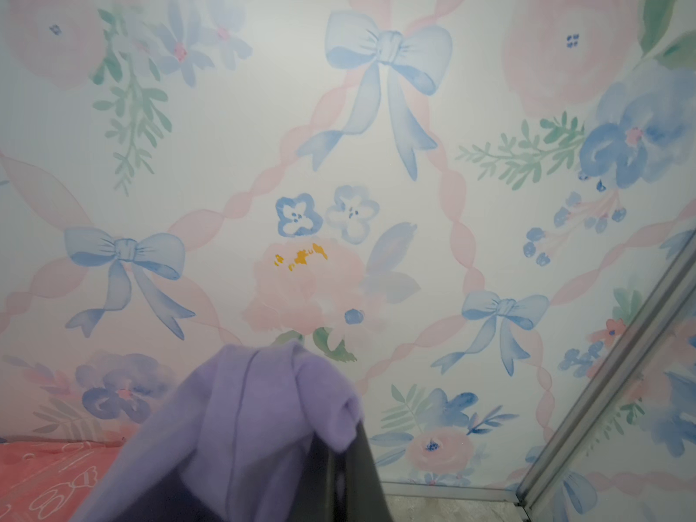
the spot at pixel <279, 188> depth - 0.371 m
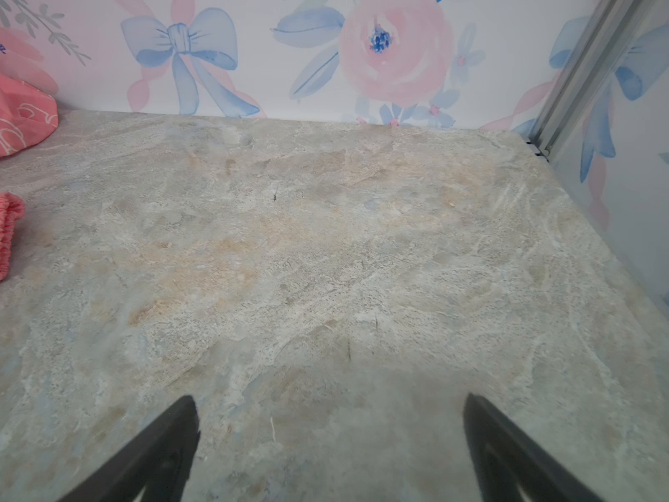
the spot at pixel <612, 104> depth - 0.332 m
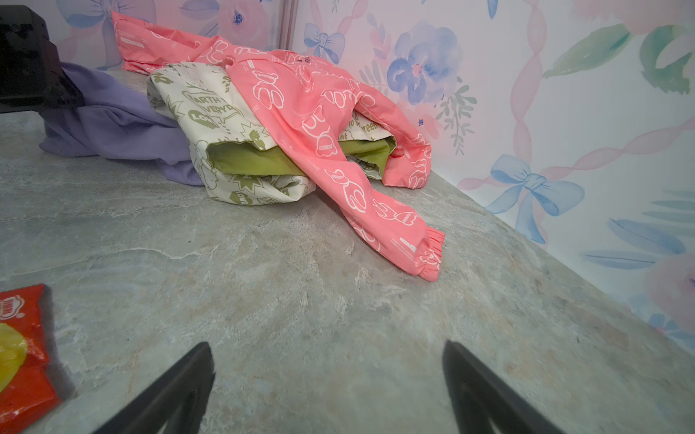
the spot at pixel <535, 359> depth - 0.284 m
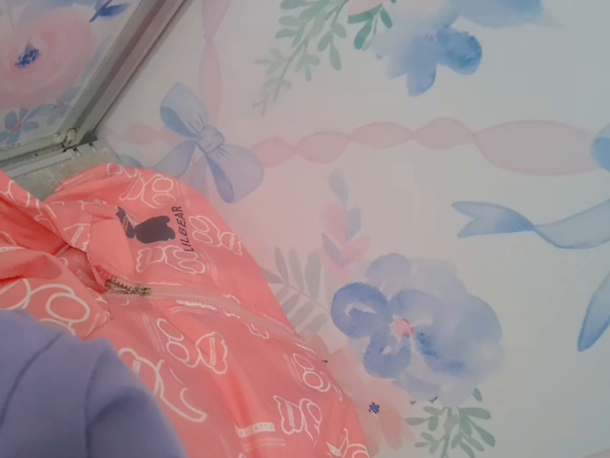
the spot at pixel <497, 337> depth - 0.529 m
